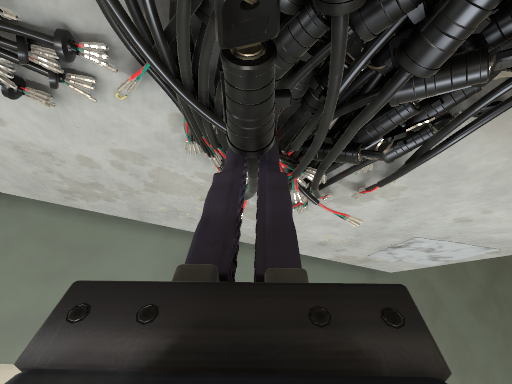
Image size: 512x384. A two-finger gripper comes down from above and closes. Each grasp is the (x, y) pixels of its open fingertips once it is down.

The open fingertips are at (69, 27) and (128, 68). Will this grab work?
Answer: No

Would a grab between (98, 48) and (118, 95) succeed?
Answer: No

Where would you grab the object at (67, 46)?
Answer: [[82, 23], [100, 67]]

